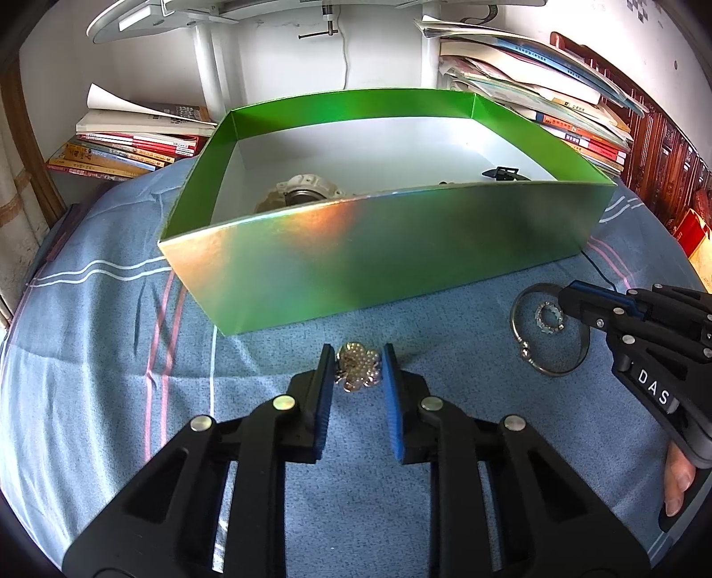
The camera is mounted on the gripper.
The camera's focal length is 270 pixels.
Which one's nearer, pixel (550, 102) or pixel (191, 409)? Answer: pixel (191, 409)
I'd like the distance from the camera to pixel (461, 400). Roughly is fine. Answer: 12 cm
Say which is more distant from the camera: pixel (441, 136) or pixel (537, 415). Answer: pixel (441, 136)
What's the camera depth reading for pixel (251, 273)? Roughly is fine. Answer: 11 cm
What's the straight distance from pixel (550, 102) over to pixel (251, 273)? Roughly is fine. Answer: 38 cm
